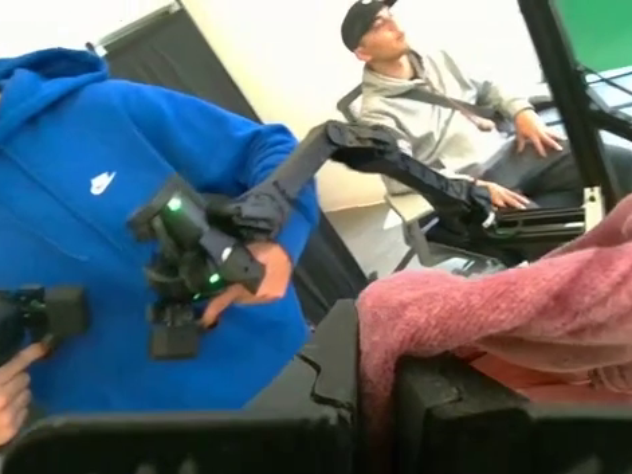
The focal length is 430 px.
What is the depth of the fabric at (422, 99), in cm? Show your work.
Physical span: about 57.9 cm
Edges: (368, 68), (500, 145)
Apparent span = sqrt((500 - 368)^2 + (145 - 68)^2) = 153 px
Distance = focal length * physical span / apparent span = 430 * 57.9 / 153 = 162.7 cm
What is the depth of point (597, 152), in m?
0.65
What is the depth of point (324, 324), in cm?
8.8
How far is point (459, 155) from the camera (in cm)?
158.9
